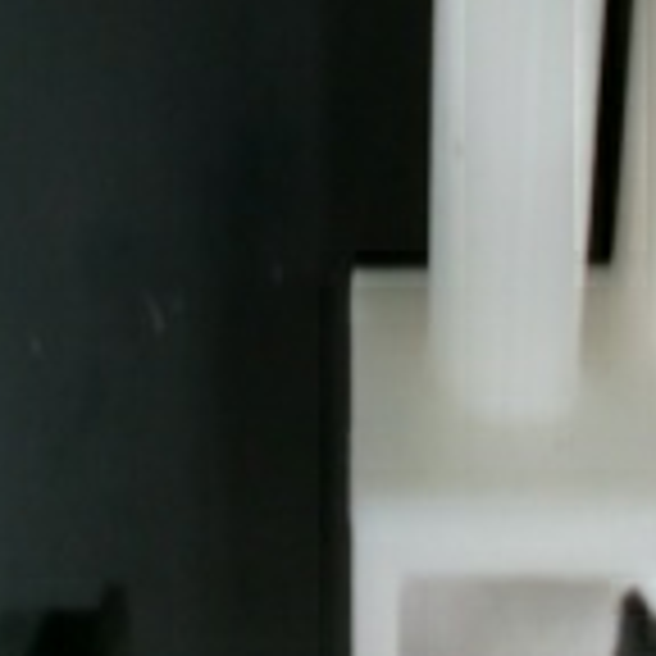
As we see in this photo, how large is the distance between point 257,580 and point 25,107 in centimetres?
4.5

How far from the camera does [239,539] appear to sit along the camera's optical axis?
0.096 metres

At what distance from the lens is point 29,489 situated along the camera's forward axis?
95mm

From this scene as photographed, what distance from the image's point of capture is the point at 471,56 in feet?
0.206

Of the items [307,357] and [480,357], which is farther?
[307,357]

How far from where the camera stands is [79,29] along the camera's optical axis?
8.1 centimetres

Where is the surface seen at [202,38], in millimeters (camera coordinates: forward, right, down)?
(81, -14, -18)

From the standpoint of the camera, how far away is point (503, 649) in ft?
0.315

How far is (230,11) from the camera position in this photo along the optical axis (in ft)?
0.262

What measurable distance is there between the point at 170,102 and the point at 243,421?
2.5 cm

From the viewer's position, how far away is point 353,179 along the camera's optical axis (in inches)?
3.32

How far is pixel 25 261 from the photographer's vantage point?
0.087 m

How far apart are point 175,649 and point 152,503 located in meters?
0.013

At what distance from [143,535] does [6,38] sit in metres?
0.039

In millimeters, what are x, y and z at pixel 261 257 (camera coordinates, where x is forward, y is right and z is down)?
(87, -8, -5)

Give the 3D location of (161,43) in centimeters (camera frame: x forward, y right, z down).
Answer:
(8.1, -1.9, -1.8)

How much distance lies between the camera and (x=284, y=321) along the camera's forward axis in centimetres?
8.9

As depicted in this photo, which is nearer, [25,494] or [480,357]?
[480,357]

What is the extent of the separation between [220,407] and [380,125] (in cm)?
2.9

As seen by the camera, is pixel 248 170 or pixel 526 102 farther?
pixel 248 170

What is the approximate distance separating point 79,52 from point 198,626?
0.150ft
